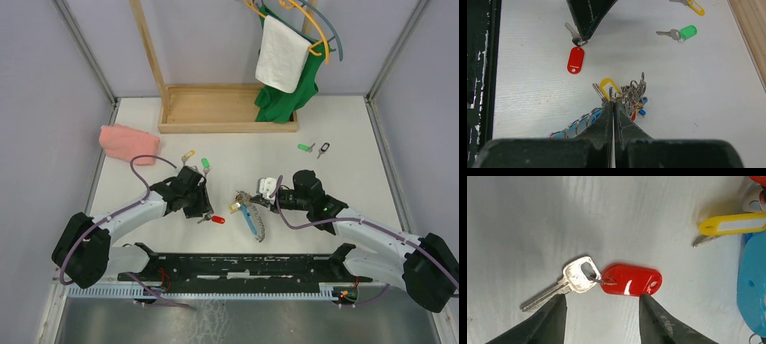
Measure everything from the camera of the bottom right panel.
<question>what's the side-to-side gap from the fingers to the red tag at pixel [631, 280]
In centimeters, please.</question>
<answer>2.0 centimeters to the right</answer>
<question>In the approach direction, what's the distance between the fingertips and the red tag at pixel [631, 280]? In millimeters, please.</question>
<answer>29 millimeters</answer>
